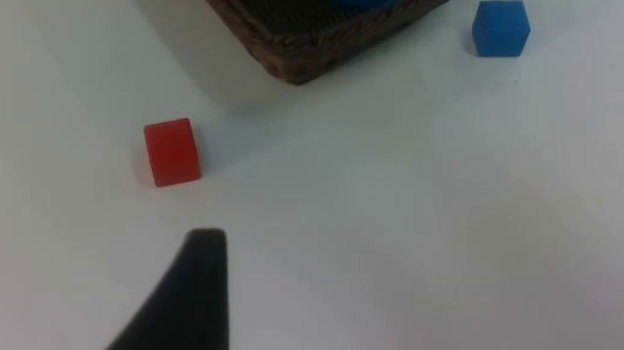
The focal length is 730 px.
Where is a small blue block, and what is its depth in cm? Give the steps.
Position in the image: (500, 26)
Edges: (472, 28), (530, 28)
Apparent size = 530 - 472 = 58 px
Real size ~ 3.9 cm
Depth = focal length * real size / apparent size = 730 * 3.9 / 58 = 49.1 cm
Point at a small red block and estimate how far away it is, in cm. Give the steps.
Position in the image: (173, 158)
Edges: (166, 122), (178, 183)
Apparent size = sqrt((178 - 166)**2 + (183 - 122)**2) = 62 px
Real size ~ 3.9 cm
Depth = focal length * real size / apparent size = 730 * 3.9 / 62 = 45.9 cm
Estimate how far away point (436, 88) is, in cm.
50.1
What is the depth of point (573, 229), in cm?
43.1
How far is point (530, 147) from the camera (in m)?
0.469
